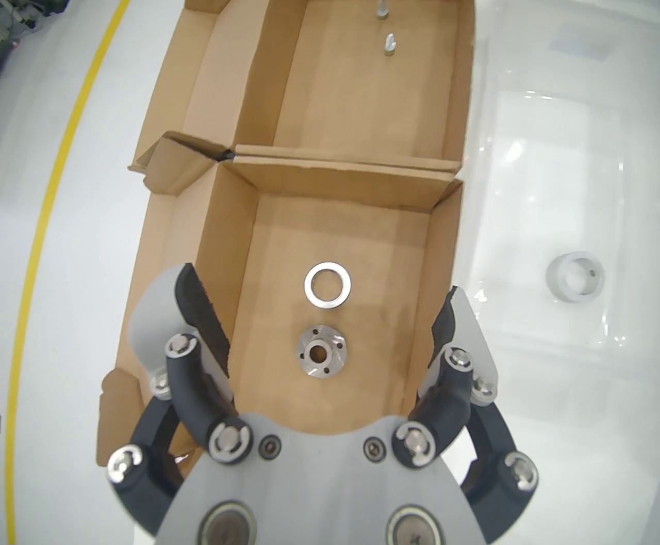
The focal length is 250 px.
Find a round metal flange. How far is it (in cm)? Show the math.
Position in the image: (322, 345)
Endpoints: (321, 324), (321, 378)
Size in pixels = 378 − 324 = 54 px
Actual size ≈ 5.6 cm
Distance from the camera = focal length × actual size / size in pixels = 250 × 5.6 / 54 = 25.9 cm
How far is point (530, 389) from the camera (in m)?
0.234
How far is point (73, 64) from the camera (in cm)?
134.2
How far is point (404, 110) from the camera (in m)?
0.281
